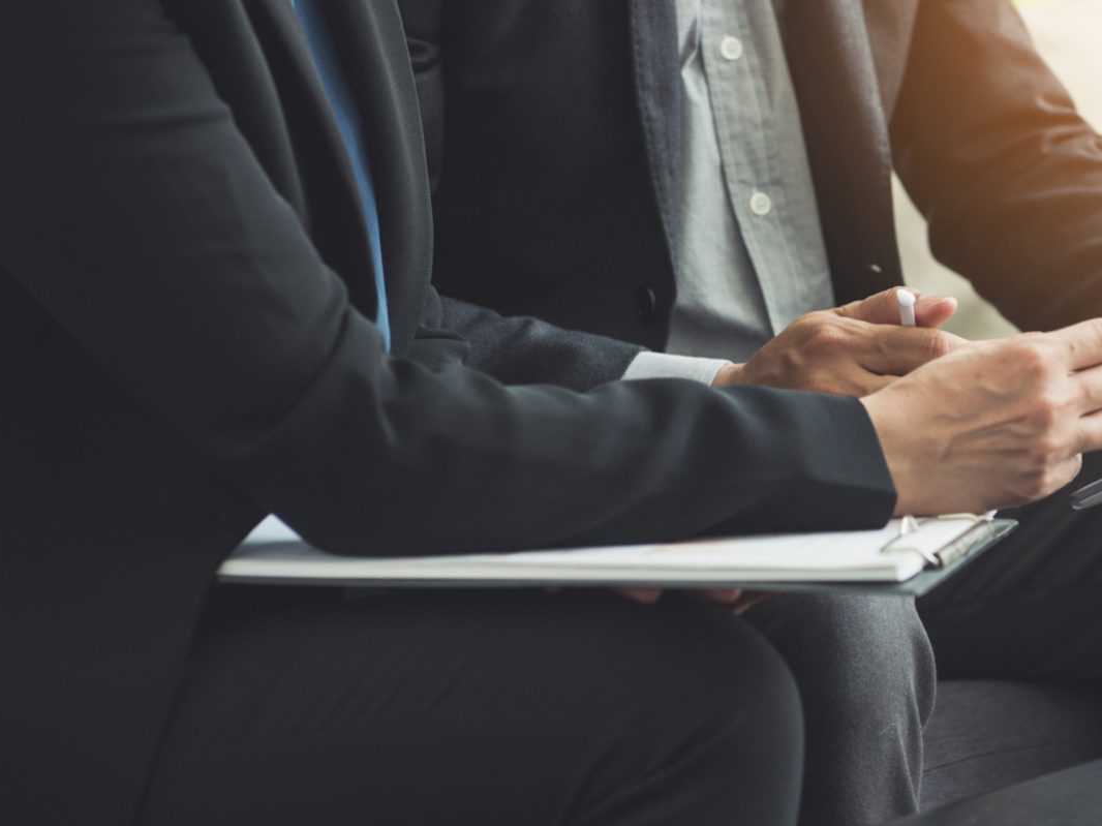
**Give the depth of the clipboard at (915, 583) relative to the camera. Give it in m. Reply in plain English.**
From the lens, the clipboard at (915, 583) is about 0.931 m away.

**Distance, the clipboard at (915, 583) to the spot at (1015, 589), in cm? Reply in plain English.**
A string stretched from the clipboard at (915, 583) to the spot at (1015, 589) would measure 46.5 cm.

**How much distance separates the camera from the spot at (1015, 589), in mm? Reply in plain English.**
The distance between the lens and the spot at (1015, 589) is 1391 mm.

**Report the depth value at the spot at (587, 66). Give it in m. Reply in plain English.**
From where the picture was taken, the spot at (587, 66) is about 1.408 m away.

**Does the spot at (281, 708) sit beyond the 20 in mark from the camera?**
yep

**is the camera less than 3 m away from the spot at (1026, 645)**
yep

